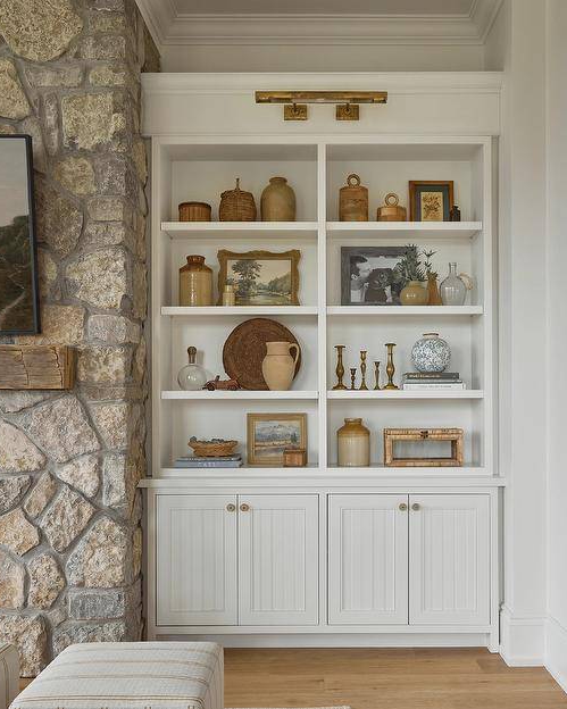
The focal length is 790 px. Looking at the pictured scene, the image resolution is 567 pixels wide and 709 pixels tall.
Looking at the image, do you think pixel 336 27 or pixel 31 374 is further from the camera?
pixel 336 27

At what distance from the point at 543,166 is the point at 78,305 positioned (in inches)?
80.2

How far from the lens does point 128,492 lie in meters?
3.27

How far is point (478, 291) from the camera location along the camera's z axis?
3.74 m

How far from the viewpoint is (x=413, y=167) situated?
3.91 meters

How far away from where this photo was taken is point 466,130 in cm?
356

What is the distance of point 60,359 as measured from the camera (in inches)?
122

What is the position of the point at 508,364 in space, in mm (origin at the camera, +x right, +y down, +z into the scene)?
(968, 41, 3419)

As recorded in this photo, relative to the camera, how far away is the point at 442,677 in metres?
3.21

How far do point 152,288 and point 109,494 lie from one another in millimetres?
962

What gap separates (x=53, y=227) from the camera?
320cm

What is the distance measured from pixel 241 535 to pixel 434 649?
100 centimetres

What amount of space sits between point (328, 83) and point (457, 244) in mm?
1011

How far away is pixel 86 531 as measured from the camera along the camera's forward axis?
320 centimetres

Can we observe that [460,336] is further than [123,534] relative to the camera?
Yes

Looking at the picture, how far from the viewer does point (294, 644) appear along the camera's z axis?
357 cm

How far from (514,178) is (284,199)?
1.04 metres

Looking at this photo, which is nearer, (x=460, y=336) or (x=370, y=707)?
(x=370, y=707)

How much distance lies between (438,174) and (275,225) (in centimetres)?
91

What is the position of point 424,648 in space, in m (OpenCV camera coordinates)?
(0.63, 1.31, 3.55)

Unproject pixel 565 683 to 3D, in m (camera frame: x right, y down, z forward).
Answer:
(1.09, 1.27, 3.08)
